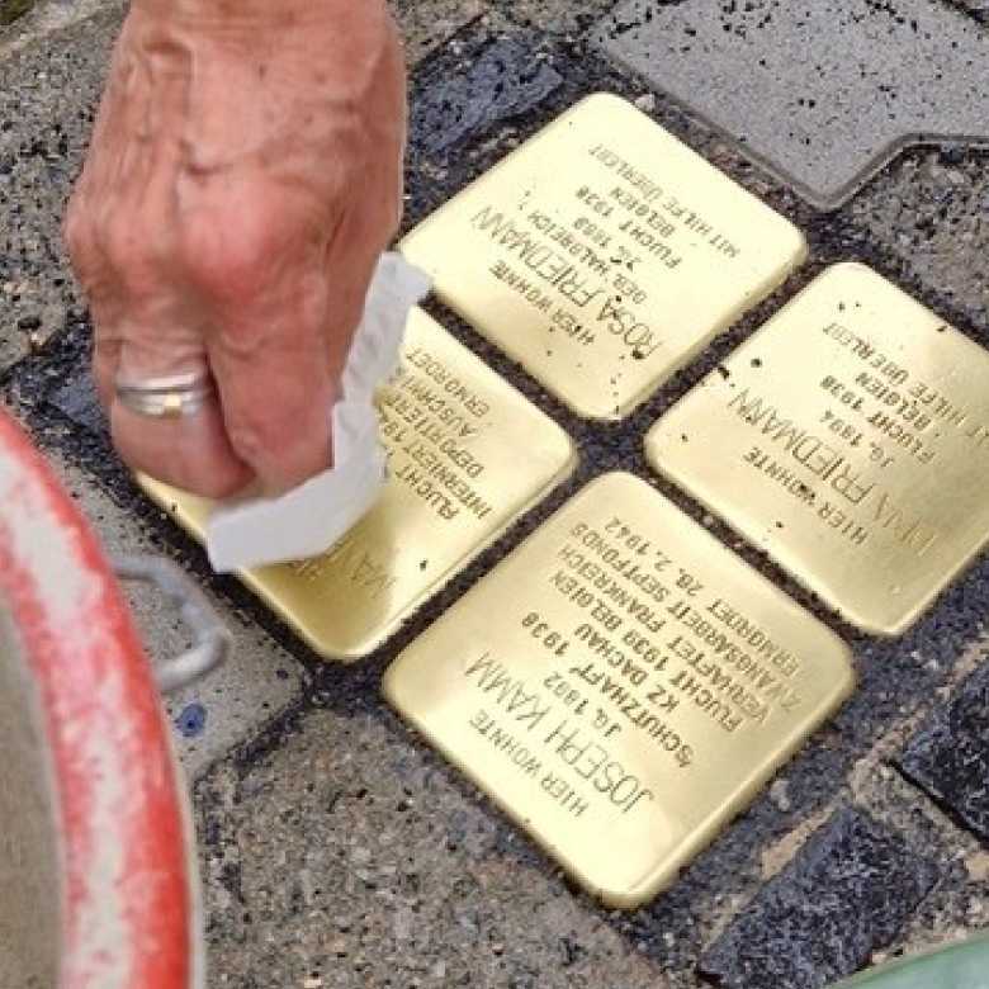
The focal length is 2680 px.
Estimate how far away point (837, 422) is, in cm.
72.2
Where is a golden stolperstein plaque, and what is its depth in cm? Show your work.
Pixel: (620, 687)
Edges: (392, 699), (848, 672)
Span in the image = √((848 - 392)² + (699 - 672)²) = 457 px
Actual span ≈ 11.7 cm
Depth = focal length · actual span / span in the image = 2680 · 11.7 / 457 = 68.6 cm
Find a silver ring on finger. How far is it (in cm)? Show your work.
Pixel: (166, 394)
Edges: (117, 397), (214, 391)
Span in the image = √((214 - 117)² + (397 - 391)²) = 97 px
Actual span ≈ 2.2 cm
Depth = focal length · actual span / span in the image = 2680 · 2.2 / 97 = 60.8 cm
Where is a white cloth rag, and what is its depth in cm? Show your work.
Pixel: (351, 445)
Edges: (263, 564), (422, 273)
Span in the image = √((422 - 263)² + (564 - 273)²) = 332 px
Actual span ≈ 8.3 cm
Depth = focal length · actual span / span in the image = 2680 · 8.3 / 332 = 67.0 cm
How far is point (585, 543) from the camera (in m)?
0.705
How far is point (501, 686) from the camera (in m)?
0.682
